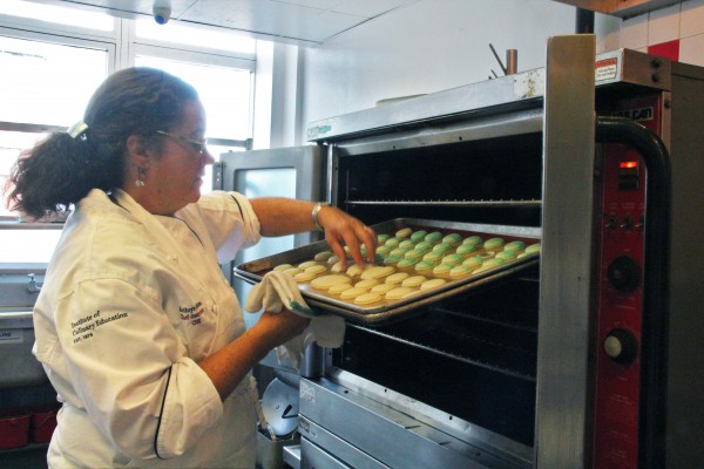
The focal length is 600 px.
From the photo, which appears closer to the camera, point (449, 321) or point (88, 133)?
point (88, 133)

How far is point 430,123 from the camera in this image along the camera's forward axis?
1491 mm

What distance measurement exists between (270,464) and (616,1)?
2117mm

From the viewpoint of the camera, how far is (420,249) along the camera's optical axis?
1604 mm

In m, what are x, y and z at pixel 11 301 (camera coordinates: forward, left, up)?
(3.86, 2.20, -0.43)

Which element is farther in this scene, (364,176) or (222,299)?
(364,176)

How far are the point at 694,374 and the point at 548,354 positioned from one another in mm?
490

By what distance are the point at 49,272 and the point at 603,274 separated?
1.12 meters

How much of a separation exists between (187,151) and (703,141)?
1.06 metres

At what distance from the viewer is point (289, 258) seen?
1708 mm

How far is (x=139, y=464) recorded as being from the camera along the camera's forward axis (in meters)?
1.28

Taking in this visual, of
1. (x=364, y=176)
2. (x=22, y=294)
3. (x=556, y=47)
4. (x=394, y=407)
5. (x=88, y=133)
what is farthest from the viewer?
(x=22, y=294)

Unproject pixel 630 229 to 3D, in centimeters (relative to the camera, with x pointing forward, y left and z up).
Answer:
(106, -49, 1)

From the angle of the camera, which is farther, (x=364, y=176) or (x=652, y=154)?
(x=364, y=176)

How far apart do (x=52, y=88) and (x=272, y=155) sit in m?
2.59

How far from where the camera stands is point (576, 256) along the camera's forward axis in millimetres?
820

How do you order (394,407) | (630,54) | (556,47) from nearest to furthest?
(556,47), (630,54), (394,407)

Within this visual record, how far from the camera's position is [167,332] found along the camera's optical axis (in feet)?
3.94

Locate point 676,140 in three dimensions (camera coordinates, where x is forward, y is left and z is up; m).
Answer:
(1.07, -0.58, 0.17)

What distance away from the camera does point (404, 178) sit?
1917 millimetres

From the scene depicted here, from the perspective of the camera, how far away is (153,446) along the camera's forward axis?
3.79 ft

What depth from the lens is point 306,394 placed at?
6.21 feet

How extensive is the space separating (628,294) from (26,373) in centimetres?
350
